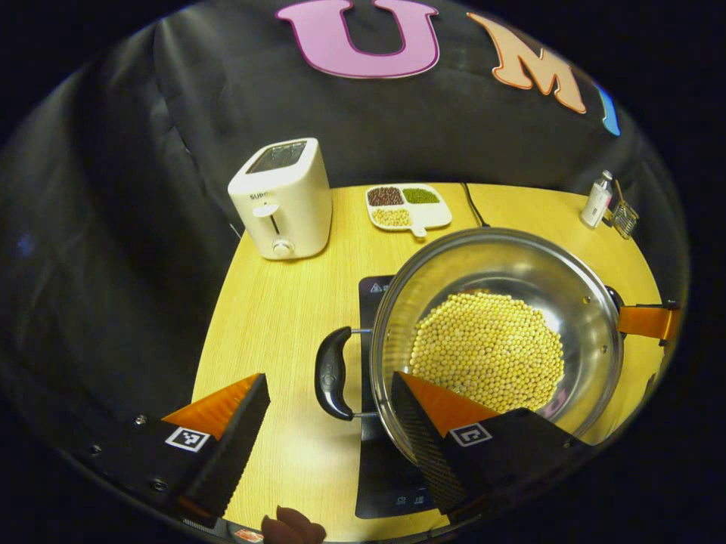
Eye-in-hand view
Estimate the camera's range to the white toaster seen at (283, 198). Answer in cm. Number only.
28
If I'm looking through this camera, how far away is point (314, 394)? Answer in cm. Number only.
24
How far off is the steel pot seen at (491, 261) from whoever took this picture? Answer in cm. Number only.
24
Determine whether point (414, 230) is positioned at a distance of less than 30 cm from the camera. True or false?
False.
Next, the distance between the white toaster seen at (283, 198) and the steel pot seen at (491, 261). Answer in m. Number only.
0.26
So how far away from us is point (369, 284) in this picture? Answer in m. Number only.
0.29
